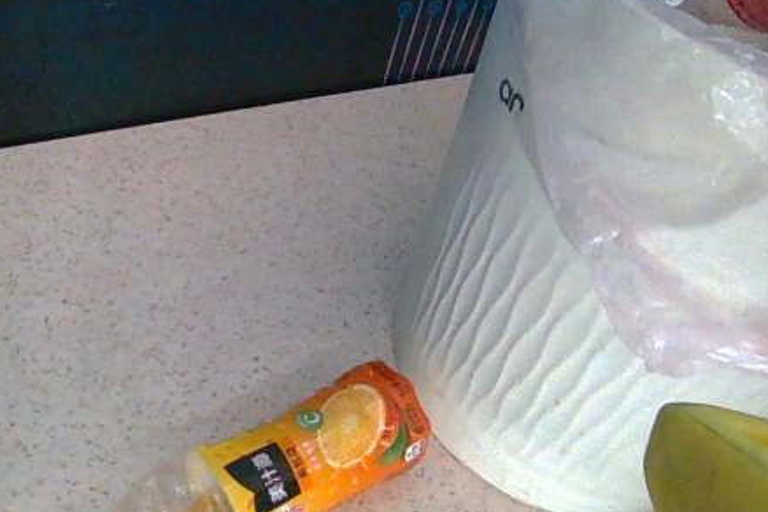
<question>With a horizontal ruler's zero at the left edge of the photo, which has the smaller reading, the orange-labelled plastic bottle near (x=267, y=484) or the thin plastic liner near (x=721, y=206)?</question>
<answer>the orange-labelled plastic bottle</answer>
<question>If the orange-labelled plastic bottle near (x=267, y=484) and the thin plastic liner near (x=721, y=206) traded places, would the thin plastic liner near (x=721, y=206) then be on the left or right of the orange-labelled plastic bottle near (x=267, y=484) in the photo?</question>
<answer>left</answer>
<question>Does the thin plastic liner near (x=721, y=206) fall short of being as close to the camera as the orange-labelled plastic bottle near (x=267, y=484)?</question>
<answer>no</answer>
